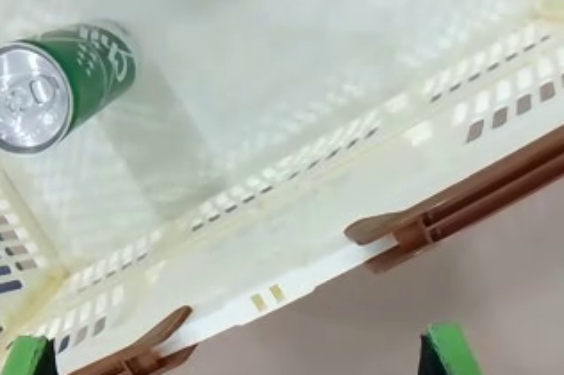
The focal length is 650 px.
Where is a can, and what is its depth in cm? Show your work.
Location: (36, 88)
Edge pixels: (31, 39), (75, 128)
Size in pixels = sqrt((75 - 31)**2 + (128 - 39)**2) = 99 px
Real size ~ 4.5 cm
Depth = focal length * real size / size in pixels = 650 * 4.5 / 99 = 29.5 cm
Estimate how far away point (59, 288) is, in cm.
42.6
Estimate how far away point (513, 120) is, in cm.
22.2
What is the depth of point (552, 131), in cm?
18.7
